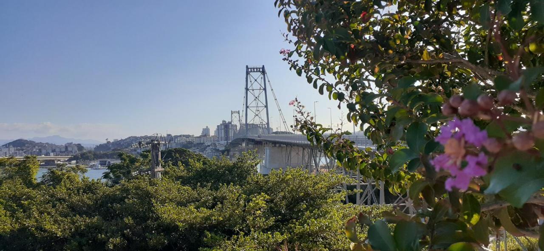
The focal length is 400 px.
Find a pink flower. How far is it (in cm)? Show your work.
Pixel: (460, 153)
Opposite edges: (460, 188), (462, 119)
Apparent span = √((462 − 460)² + (188 − 119)²) = 69 px
Real span ≈ 7.5 cm
Distance = focal length × real span / apparent span = 400 × 7.5 / 69 = 43.5 cm
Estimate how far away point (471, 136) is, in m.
0.425
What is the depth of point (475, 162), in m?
0.426
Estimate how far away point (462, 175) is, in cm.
43.5
